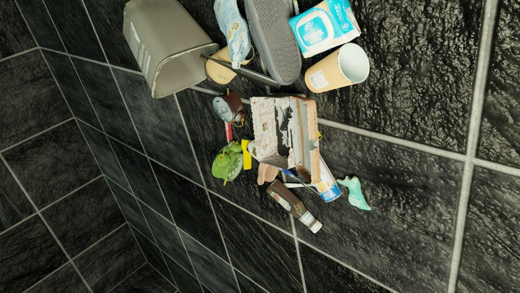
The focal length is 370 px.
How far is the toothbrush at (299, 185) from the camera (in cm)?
108.7
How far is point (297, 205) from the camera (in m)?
1.109
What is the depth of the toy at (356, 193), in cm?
92.9
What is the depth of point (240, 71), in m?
0.906
